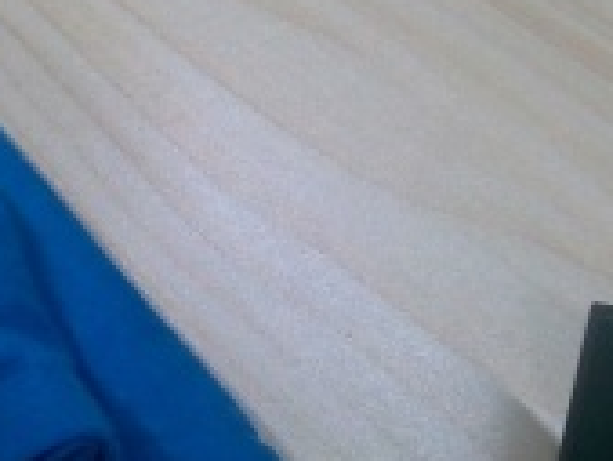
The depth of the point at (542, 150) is 0.13 meters.
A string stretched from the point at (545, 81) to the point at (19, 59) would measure 0.09 meters.
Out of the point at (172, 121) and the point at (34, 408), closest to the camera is the point at (34, 408).
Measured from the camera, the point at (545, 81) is 0.14 meters away.
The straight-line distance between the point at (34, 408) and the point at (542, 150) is 0.09 meters.
